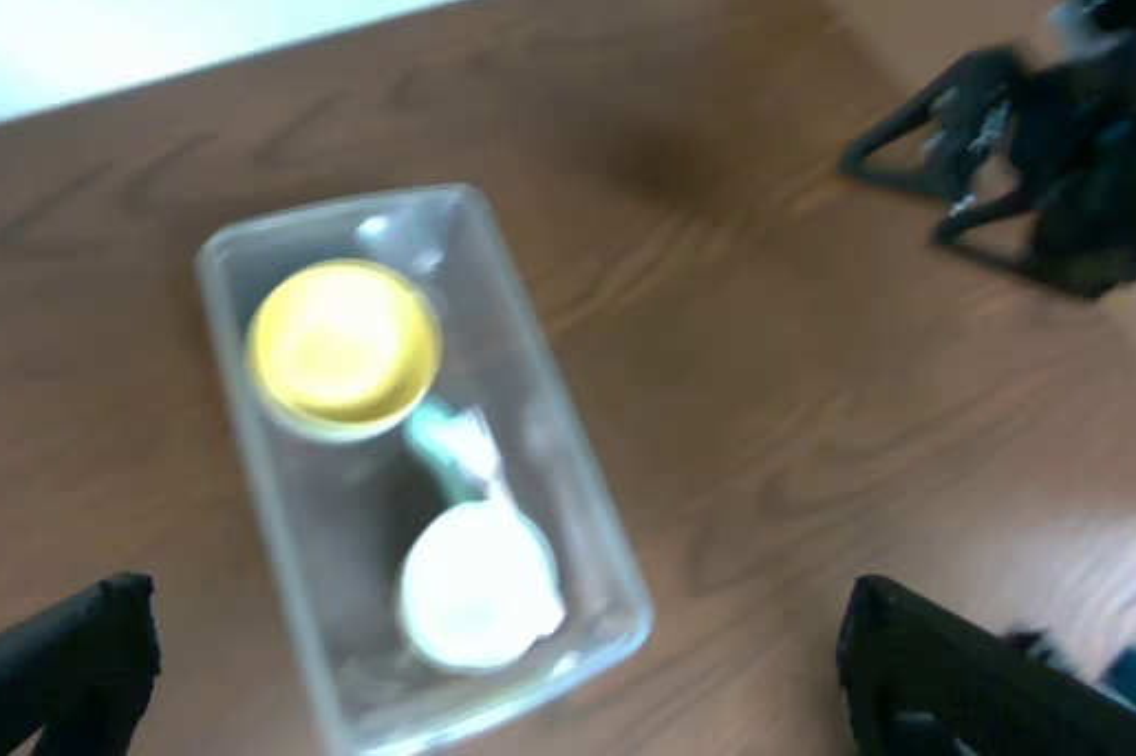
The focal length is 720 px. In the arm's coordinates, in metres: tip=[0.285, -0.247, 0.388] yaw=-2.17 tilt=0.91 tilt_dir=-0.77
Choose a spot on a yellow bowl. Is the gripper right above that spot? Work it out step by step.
Yellow bowl: pixel (347, 342)
Where the gripper would land: (342, 676)
Error right in the picture ≈ -0.019 m
Error up in the picture ≈ 0.205 m
Picture right, in the arm's axes = (cos(yaw), sin(yaw)) = (cos(-2.17), sin(-2.17)) = (-0.564, -0.826)
Picture up, in the arm's axes = (-sin(yaw), cos(yaw)) = (0.826, -0.564)
Move = error right × picture right + error up × picture up = -0.019 × (-0.564, -0.826) + 0.205 × (0.826, -0.564) = (0.180, -0.100) m
Goal = tip + move = (0.285, -0.247) + (0.180, -0.100) = (0.465, -0.347) m
Length of the move = √(0.180² + (-0.100)²) = 0.206 m
Lined up (within 0.02 m)? 0.206 ≥ 0.02, so no
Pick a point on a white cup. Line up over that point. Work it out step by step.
White cup: pixel (475, 587)
Where the gripper would land: (342, 676)
Error right in the picture ≈ 0.058 m
Error up in the picture ≈ 0.041 m
Picture right, in the arm's axes = (cos(yaw), sin(yaw)) = (cos(-2.17), sin(-2.17)) = (-0.564, -0.826)
Picture up, in the arm's axes = (-sin(yaw), cos(yaw)) = (0.826, -0.564)
Move = error right × picture right + error up × picture up = 0.058 × (-0.564, -0.826) + 0.041 × (0.826, -0.564) = (0.001, -0.071) m
Goal = tip + move = (0.285, -0.247) + (0.001, -0.071) = (0.286, -0.318) m
Length of the move = √(0.001² + (-0.071)²) = 0.071 m
Lined up to begin with (within 0.02 m)? 0.071 ≥ 0.02, so no
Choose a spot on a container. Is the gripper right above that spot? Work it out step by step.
Container: pixel (574, 468)
Where the gripper would land: (342, 676)
Error right in the picture ≈ 0.135 m
Error up in the picture ≈ 0.126 m
Picture right, in the arm's axes = (cos(yaw), sin(yaw)) = (cos(-2.17), sin(-2.17)) = (-0.564, -0.826)
Picture up, in the arm's axes = (-sin(yaw), cos(yaw)) = (0.826, -0.564)
Move = error right × picture right + error up × picture up = 0.135 × (-0.564, -0.826) + 0.126 × (0.826, -0.564) = (0.028, -0.183) m
Goal = tip + move = (0.285, -0.247) + (0.028, -0.183) = (0.313, -0.430) m
Length of the move = √(0.028² + (-0.183)²) = 0.185 m
Lined up (within 0.02 m)? 0.185 ≥ 0.02, so no
